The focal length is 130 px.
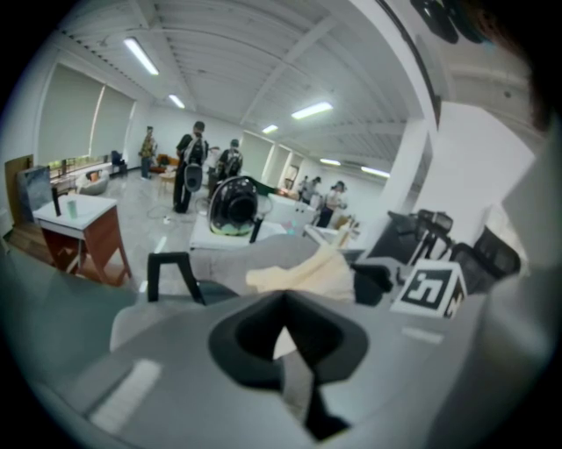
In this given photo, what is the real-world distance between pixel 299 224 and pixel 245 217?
3.226m

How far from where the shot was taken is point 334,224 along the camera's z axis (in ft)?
17.222

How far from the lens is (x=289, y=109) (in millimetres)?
2677

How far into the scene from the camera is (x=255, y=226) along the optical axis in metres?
0.749

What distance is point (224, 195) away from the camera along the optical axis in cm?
66.9

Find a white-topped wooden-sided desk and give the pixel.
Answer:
(83, 229)

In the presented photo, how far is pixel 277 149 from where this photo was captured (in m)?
4.760

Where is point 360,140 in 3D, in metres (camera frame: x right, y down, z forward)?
(2.093, -2.248, 2.859)

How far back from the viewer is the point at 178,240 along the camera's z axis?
5.033 feet

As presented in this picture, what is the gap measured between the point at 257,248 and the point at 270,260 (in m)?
0.054

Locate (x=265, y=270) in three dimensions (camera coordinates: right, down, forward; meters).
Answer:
(-0.041, 0.115, 0.319)

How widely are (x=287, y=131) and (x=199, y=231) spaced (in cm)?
507.6

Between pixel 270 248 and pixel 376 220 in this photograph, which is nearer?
pixel 270 248

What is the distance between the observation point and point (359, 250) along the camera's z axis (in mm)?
1348

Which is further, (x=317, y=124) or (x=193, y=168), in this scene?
(x=317, y=124)

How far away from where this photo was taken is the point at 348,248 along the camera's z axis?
4.088ft

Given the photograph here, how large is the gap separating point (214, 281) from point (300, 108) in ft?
12.044

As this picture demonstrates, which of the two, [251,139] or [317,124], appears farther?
[251,139]
